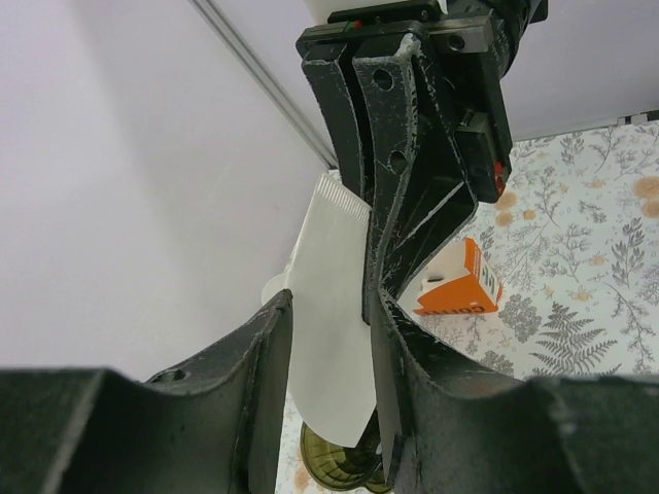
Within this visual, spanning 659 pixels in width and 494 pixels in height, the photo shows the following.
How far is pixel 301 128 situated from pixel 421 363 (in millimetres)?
972

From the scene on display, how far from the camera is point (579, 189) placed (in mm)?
637

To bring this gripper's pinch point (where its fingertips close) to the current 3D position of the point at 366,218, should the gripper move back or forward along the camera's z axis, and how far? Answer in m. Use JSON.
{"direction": "forward", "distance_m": 0.027}

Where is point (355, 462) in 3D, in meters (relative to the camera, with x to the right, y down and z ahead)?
(0.022, 0.235, 0.439)

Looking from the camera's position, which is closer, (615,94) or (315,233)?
(315,233)

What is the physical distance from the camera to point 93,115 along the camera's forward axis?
0.65m

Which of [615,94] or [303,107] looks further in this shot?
[303,107]

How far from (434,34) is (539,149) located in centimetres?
67.9

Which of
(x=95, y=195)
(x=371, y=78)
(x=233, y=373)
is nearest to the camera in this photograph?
(x=233, y=373)

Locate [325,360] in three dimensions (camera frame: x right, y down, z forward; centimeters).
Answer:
(-0.4, 5.0, 18.0)

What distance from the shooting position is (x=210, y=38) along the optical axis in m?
0.82

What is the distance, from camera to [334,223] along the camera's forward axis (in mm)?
163

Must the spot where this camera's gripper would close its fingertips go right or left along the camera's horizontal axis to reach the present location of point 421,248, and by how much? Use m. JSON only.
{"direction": "right", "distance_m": 0.045}

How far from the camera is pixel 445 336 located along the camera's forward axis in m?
0.63

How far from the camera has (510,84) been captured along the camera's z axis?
2.388ft

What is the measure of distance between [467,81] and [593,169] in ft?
1.98

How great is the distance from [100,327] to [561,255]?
2.380 feet

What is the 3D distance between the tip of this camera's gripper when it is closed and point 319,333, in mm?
30

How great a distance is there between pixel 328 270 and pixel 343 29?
95 millimetres

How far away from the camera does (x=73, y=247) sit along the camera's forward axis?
0.62 m

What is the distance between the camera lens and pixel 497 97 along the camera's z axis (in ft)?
0.53

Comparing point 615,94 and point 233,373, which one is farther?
point 615,94

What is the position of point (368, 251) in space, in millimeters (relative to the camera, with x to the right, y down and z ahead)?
(14, 2, 180)

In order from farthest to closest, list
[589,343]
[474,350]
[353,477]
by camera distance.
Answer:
[474,350] → [589,343] → [353,477]

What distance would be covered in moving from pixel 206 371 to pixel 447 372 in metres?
0.05

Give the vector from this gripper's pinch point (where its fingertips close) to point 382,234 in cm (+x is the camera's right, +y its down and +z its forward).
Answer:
(2.2, -2.6, 2.5)

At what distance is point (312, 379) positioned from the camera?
0.18 m
